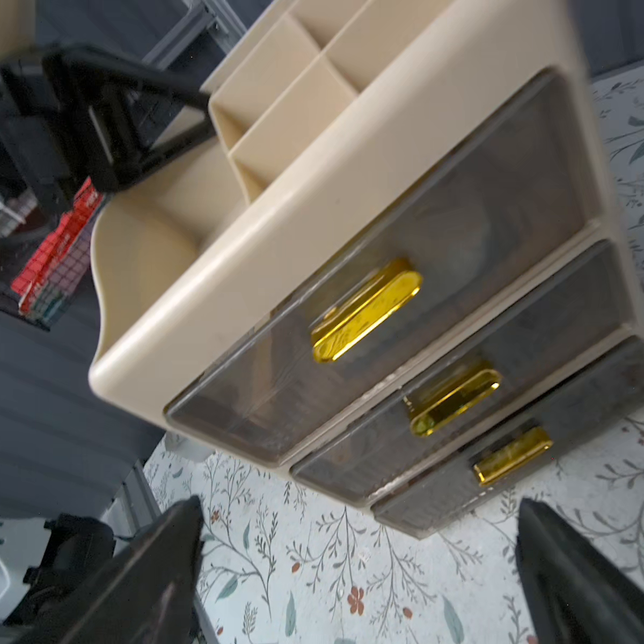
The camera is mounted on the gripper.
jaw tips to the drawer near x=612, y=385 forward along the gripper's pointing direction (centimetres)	10.9
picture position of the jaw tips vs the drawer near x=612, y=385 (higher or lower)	lower
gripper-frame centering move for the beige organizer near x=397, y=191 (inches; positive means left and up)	[-0.4, 2.7]
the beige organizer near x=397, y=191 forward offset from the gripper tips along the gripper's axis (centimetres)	5.8
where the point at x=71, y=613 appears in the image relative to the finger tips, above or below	below
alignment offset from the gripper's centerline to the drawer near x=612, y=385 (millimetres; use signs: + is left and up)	[-143, -39]
